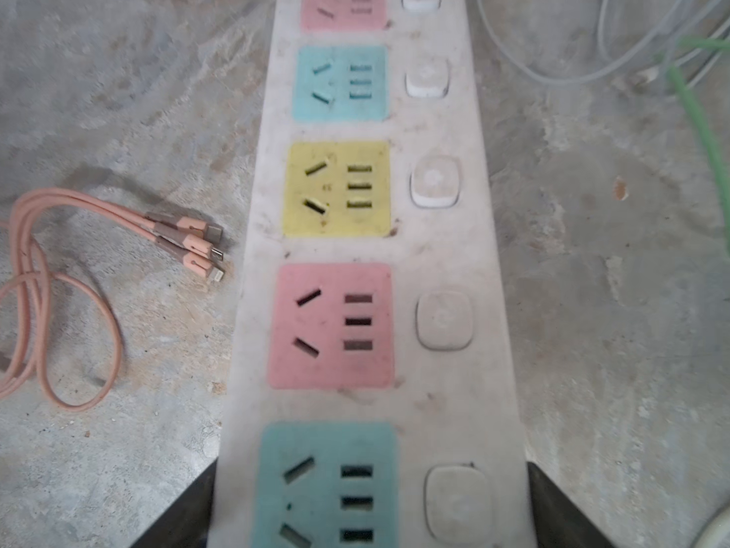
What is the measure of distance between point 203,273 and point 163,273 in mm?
30

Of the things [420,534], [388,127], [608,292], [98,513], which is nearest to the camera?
[420,534]

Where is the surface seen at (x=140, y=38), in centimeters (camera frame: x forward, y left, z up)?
(21.6, 13.7, 13.5)

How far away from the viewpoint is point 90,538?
0.642 ft

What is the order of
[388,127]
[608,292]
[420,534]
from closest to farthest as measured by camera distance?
[420,534], [388,127], [608,292]

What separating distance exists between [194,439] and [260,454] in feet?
0.469

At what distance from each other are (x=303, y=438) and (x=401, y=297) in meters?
0.042

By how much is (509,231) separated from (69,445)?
284 millimetres

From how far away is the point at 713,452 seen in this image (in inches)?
6.18

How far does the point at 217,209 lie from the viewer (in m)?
0.200

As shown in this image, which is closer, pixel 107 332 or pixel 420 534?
pixel 420 534

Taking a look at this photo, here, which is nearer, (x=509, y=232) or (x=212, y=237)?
(x=509, y=232)

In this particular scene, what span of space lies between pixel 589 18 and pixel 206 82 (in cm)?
21.6

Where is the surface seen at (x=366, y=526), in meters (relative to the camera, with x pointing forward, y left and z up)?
(0.073, -0.001, -0.053)

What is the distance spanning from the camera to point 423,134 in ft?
0.377

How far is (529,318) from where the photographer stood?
0.570ft

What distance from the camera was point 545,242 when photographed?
17.6cm

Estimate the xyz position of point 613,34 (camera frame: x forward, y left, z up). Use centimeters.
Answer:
(18.0, -13.1, 11.7)

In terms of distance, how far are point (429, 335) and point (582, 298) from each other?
12.7 cm

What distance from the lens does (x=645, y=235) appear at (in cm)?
17.0

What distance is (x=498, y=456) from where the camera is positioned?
7.8 centimetres

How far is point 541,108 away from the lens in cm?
18.2

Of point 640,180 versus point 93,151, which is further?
point 93,151
